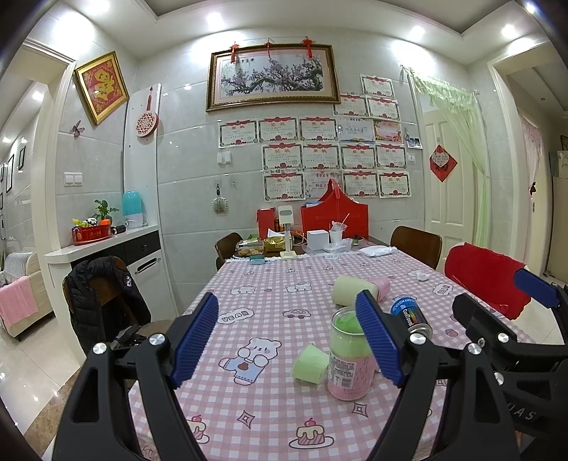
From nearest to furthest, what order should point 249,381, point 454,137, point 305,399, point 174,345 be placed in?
point 174,345 < point 305,399 < point 249,381 < point 454,137

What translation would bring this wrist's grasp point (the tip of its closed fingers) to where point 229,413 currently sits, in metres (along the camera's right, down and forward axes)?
(-0.079, 0.217, 0.098)

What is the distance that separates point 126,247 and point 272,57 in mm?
1690

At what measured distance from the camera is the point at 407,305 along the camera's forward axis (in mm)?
377

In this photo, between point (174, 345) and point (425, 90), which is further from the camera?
point (425, 90)

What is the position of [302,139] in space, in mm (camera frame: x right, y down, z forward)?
(115, -669, 1403)

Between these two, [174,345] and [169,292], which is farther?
[169,292]

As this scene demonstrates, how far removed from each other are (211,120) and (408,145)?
149.7 centimetres

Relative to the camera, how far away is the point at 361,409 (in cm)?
22.3

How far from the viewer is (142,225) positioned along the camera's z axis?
1.406m

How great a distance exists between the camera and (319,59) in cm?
125.7

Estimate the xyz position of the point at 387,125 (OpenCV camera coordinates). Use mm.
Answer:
(770, -842, 1373)

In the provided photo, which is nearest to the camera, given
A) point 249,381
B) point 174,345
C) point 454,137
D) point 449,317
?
point 174,345

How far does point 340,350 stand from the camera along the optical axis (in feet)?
0.770

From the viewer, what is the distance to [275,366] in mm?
339

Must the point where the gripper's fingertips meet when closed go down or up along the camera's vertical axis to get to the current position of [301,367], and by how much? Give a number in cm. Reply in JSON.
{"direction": "down", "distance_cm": 15.7}

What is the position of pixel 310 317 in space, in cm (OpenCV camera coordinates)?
(5.9, 19.2, 49.8)

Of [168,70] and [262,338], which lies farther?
[168,70]

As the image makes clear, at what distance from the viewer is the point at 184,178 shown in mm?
1437

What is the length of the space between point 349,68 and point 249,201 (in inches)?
51.95

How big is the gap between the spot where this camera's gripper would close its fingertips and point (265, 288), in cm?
56.8

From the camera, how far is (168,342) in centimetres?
7.0

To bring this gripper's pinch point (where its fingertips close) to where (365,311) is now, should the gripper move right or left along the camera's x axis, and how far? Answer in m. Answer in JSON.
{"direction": "right", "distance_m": 0.041}

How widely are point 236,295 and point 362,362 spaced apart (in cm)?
47.7

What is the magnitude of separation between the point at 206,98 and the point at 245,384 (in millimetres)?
1704

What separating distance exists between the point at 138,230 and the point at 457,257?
1.792 metres

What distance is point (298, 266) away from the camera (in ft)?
2.874
